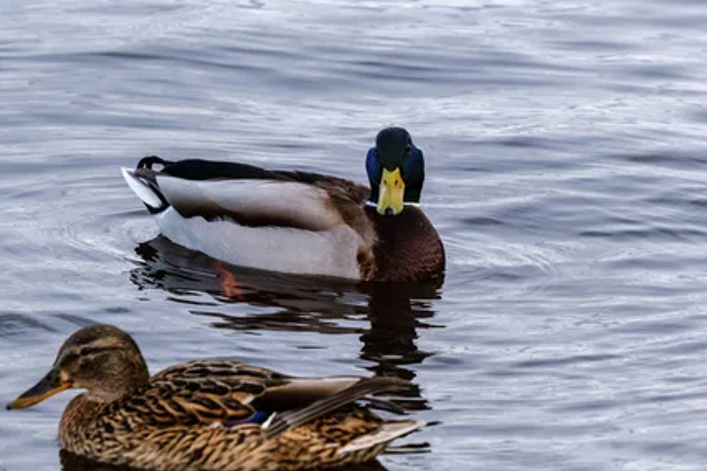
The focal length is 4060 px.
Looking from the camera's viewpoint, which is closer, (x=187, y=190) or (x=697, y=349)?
(x=697, y=349)

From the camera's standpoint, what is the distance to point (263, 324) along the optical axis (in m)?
23.3

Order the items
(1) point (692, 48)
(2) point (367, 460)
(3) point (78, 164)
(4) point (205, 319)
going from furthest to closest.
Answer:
1. (1) point (692, 48)
2. (3) point (78, 164)
3. (4) point (205, 319)
4. (2) point (367, 460)

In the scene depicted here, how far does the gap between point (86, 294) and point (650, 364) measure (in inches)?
158

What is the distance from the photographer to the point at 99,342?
1875 cm

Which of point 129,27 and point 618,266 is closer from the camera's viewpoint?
point 618,266

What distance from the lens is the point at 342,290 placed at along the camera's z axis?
2556cm

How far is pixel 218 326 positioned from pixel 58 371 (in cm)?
432

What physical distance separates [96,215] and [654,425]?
29.8ft

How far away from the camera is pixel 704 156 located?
99.0ft

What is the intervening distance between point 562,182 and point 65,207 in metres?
3.63

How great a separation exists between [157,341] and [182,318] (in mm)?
1179

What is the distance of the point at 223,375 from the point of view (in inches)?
731

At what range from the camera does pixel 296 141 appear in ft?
99.6

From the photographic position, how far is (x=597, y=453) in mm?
18466

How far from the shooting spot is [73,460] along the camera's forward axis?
1847cm

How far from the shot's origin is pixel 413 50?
35283mm

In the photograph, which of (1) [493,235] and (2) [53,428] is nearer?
(2) [53,428]

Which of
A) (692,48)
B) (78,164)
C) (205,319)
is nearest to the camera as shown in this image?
(205,319)

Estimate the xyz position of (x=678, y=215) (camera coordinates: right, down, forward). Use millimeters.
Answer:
(2208, -135, 27623)

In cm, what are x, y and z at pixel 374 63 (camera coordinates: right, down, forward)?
(18, -146, 3453)

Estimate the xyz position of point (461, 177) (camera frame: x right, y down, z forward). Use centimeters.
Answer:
(78, -42, 2922)

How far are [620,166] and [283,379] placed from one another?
37.5 feet
